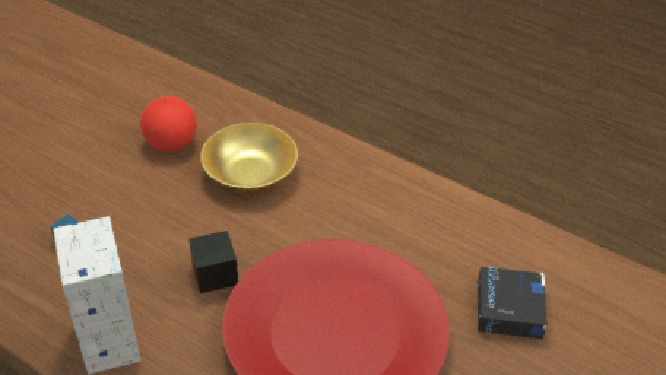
**Question:** Tell me how far into the scene the plate located at 336,330 sits, measured from the camera. Use m.
**Answer:** 1.107 meters

**Question:** Determine whether the bowl located at 249,156 is positioned farther from the camera than the box located at 97,294. Reply YES or NO.
**Answer:** YES

**Question:** Please determine how far apart the box located at 97,294 and the plate located at 336,330 are. Use m.
**Answer:** 0.296 meters

**Question:** camera to the surface at 269,318 distance pls
Use m.
**Answer:** 1.115 meters

**Question:** Depth check: is the surface at 266,277 in front of the surface at 111,292 from the camera's point of view? Reply YES or NO.
**Answer:** NO

**Question:** The surface at 266,277 to the bowl located at 249,156, how far? Use m.
**Answer:** 0.241 meters

**Question:** Depth estimate for the surface at 120,222, please. Use m.
**Answer:** 1.232 meters

**Question:** Are the camera and the surface at 504,318 separated by more than 2 meters? Reply YES or NO.
**Answer:** NO

